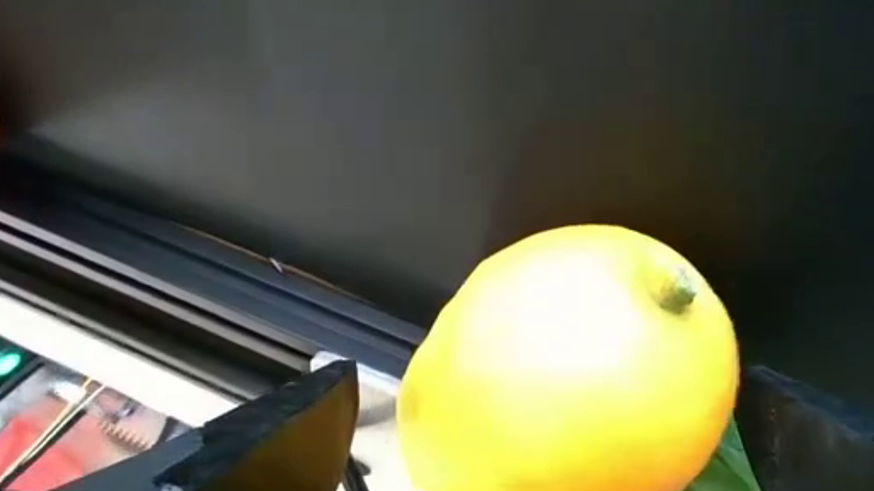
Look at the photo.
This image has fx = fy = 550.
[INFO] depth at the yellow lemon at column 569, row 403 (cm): 8.7
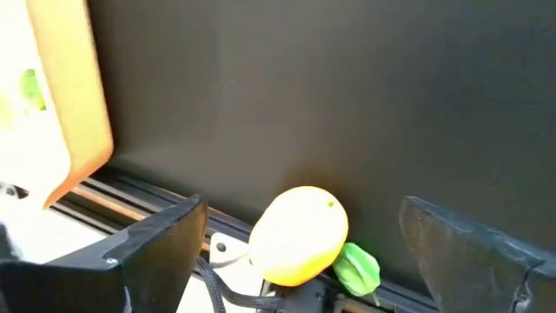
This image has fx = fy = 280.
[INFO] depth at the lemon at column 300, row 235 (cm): 18.3
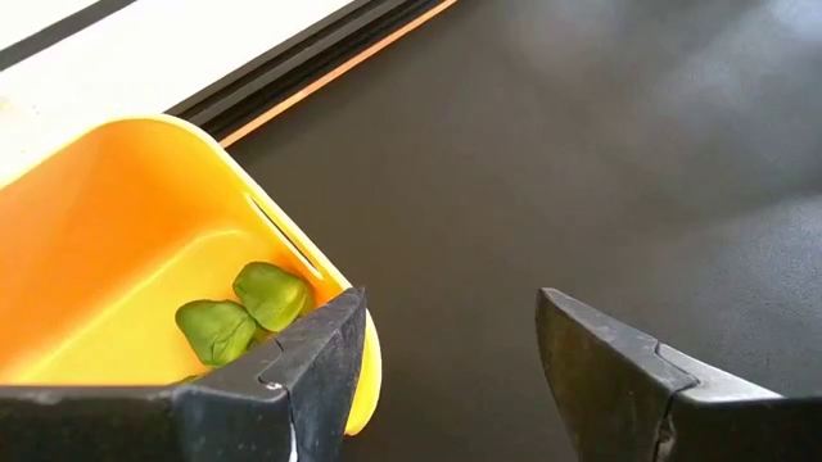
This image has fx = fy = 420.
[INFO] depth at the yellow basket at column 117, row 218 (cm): 18.3
